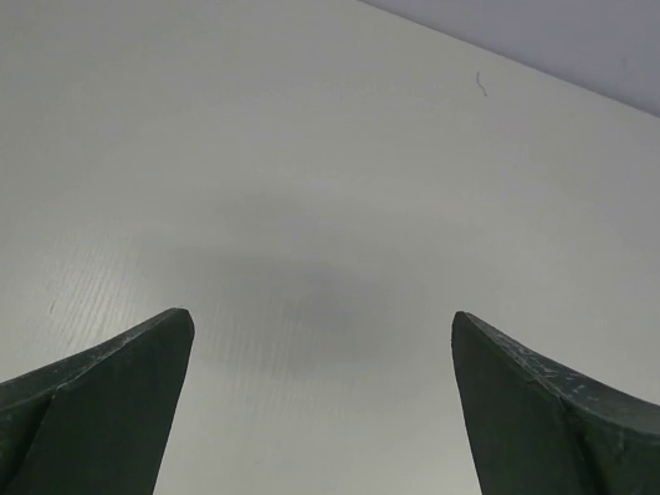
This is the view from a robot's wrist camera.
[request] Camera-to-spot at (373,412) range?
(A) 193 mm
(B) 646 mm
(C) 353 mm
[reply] (C) 353 mm
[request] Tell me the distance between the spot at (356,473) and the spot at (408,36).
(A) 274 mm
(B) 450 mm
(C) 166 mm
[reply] (B) 450 mm
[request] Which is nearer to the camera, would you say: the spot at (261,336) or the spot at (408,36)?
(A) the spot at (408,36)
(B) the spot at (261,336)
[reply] (B) the spot at (261,336)
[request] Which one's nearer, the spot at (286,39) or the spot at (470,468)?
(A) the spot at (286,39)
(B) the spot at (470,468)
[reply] (B) the spot at (470,468)
